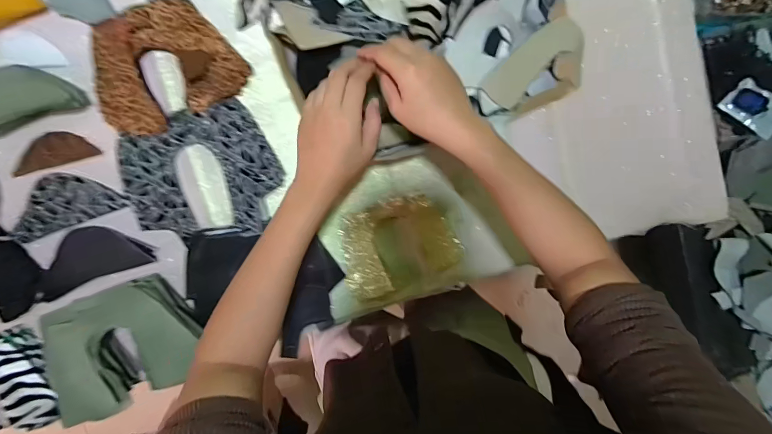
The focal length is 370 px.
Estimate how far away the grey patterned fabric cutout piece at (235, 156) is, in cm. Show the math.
Edge pixels: (127, 197), (276, 156)
Real size ~ 20.5 cm
Apparent size = sqrt((276 - 127)**2 + (197 - 156)**2) = 155 px
Depth = focal length * real size / apparent size = 370 * 20.5 / 155 = 48.9 cm
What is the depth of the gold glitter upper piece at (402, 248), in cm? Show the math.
Edge pixels: (344, 280), (456, 235)
Real size ~ 17.6 cm
Apparent size = sqrt((456 - 344)**2 + (280 - 235)**2) = 121 px
Depth = focal length * real size / apparent size = 370 * 17.6 / 121 = 53.8 cm
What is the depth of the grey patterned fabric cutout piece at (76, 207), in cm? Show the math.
Edge pixels: (10, 236), (123, 195)
Real size ~ 15.7 cm
Apparent size = sqrt((123 - 10)**2 + (236 - 195)**2) = 120 px
Depth = focal length * real size / apparent size = 370 * 15.7 / 120 = 48.4 cm
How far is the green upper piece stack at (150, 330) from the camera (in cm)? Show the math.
Edge pixels: (49, 382), (201, 328)
Real size ~ 21.1 cm
Apparent size = sqrt((201 - 49)**2 + (382 - 328)**2) = 161 px
Depth = focal length * real size / apparent size = 370 * 21.1 / 161 = 48.5 cm
